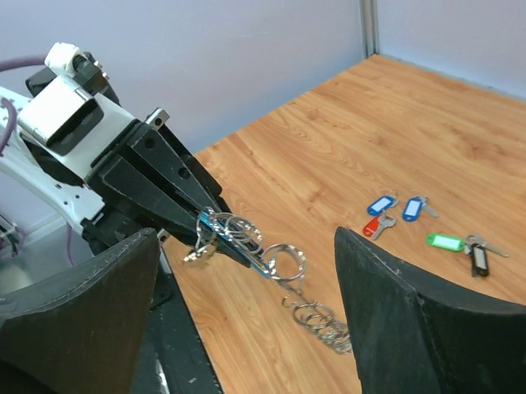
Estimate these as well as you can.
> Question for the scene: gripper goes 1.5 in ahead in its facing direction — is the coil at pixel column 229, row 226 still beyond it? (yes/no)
yes
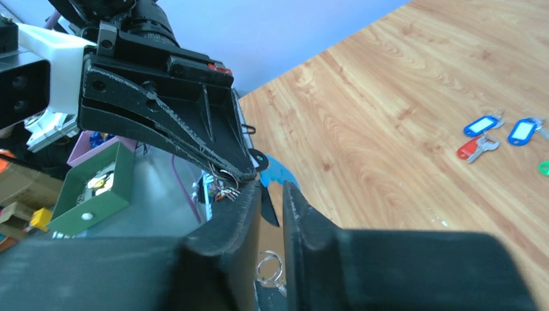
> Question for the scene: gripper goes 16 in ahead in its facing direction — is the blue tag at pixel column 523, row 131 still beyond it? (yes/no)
no
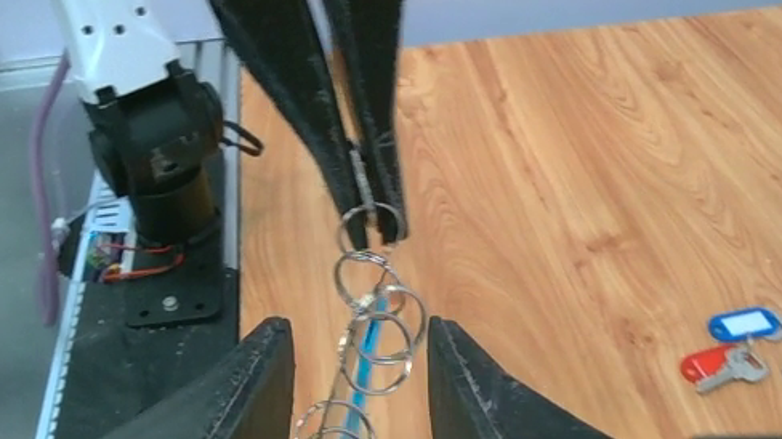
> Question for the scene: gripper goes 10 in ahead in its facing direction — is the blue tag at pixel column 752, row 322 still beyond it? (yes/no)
no
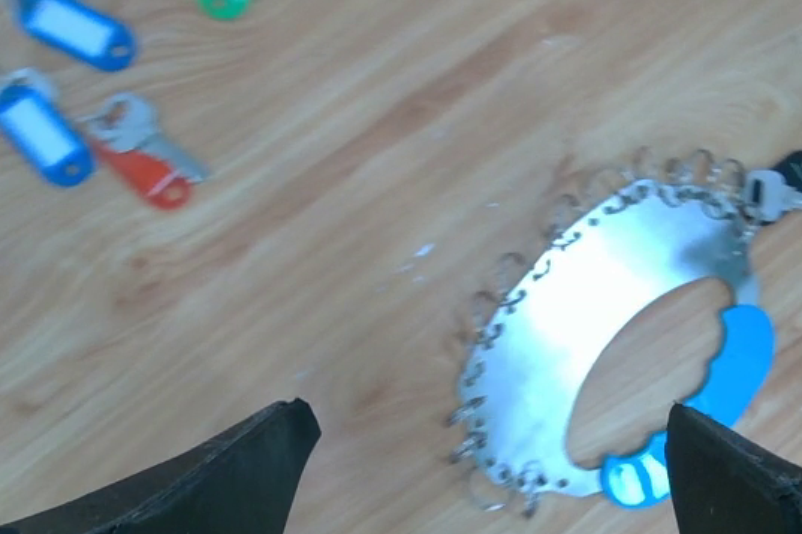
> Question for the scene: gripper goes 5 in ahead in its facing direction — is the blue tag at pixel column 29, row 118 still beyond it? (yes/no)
yes
